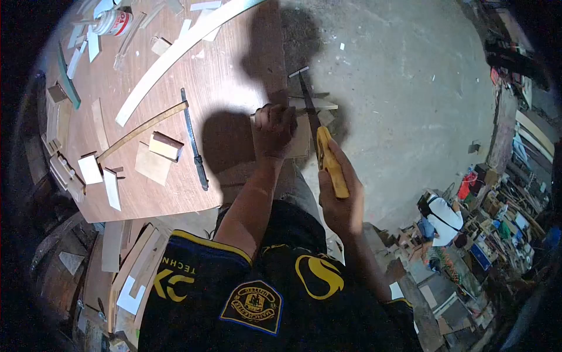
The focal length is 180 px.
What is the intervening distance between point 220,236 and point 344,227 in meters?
0.195

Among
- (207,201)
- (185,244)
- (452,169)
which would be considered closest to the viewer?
(185,244)

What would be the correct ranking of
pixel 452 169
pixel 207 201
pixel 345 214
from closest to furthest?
pixel 345 214 → pixel 207 201 → pixel 452 169

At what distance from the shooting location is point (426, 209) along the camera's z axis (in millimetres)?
1872

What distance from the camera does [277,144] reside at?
1.382 ft

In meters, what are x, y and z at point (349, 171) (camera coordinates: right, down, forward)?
(0.089, -0.016, 0.267)

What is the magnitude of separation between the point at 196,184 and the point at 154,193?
19.4 cm

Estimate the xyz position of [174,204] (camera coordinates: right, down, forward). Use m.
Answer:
(-0.413, 0.080, 0.540)

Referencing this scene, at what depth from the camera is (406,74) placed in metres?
1.099

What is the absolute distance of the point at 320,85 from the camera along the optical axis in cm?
107.9

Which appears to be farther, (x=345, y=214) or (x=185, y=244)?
(x=345, y=214)

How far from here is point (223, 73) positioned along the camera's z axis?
366 mm

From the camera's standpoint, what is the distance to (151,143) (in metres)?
0.392

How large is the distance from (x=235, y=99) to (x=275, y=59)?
14.2cm

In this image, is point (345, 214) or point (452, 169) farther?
point (452, 169)

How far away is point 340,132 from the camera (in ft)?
4.294

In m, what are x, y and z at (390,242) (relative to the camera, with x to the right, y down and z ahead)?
(1.541, 0.939, 2.383)

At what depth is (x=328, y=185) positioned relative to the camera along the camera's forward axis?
0.269 metres

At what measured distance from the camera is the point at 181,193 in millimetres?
522

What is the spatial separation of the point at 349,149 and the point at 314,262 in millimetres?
1291

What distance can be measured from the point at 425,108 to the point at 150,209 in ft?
7.298

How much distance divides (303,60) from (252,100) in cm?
82.5
